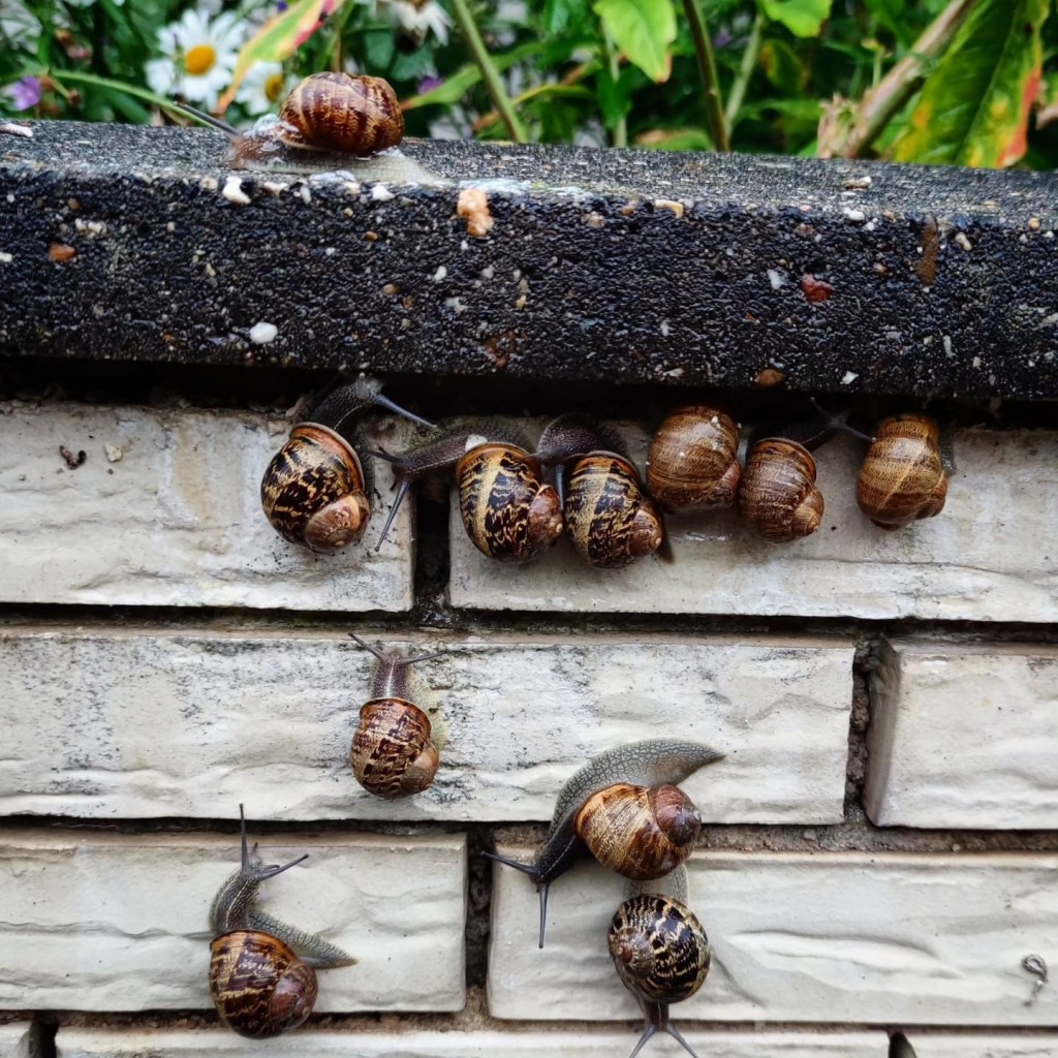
**Question:** gripper aperture needed for the brown striped shell seen at (x=315, y=490)?
**Answer:** 33 mm

**Question:** How wide does the snail seen at (x=327, y=130) measure?
**Answer:** 24 mm

**Question:** depth from camera for the brown striped shell seen at (x=315, y=490)
**Answer:** 312 mm

**Question:** What is the length of the snail seen at (x=327, y=130) at its widest or tallest, whichever is longer?
**Answer:** 55 mm

**Question:** If I'm looking through this camera, how far away is the snail seen at (x=327, y=130)?
**Answer:** 307 mm

